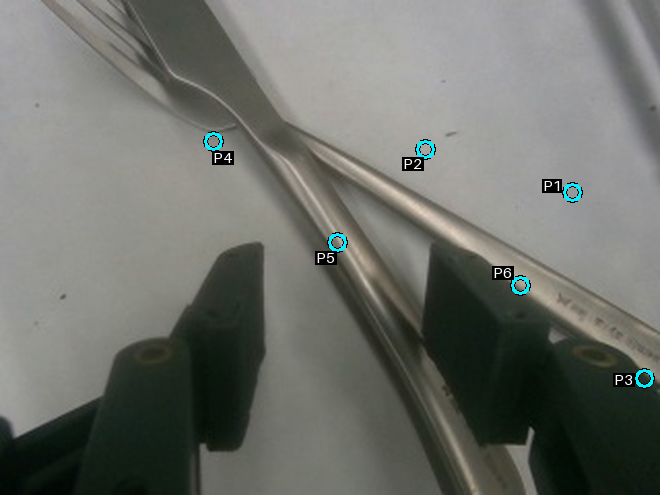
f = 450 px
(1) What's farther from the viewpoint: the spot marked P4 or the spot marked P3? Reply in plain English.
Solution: Of the two, the spot marked P4 and the spot marked P3, the farther is the spot marked P4.
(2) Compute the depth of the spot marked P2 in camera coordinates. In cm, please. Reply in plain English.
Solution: The range from the camera to the spot marked P2 is 12.4cm.
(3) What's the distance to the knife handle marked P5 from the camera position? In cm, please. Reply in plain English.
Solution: Relative to the camera, the knife handle marked P5 sits at a depth of 11.7cm.
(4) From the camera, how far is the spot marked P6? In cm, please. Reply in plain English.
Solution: Seen from the camera, the spot marked P6 lies at a depth of 11.9cm.
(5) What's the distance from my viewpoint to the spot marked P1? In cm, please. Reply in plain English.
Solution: In this image, the depth of the spot marked P1 is roughly 12.4cm.
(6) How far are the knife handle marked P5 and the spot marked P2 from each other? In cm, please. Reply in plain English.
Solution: The vector from the knife handle marked P5 to the spot marked P2 has a length of 3.6cm.
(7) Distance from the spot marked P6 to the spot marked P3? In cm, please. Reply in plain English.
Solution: The actual distance between the spot marked P3 and the spot marked P6 is close to 5.7cm.
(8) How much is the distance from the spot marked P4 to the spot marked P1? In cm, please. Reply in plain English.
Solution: Measured point to point, the spot marked P4 and the spot marked P1 are 9.9cm apart.
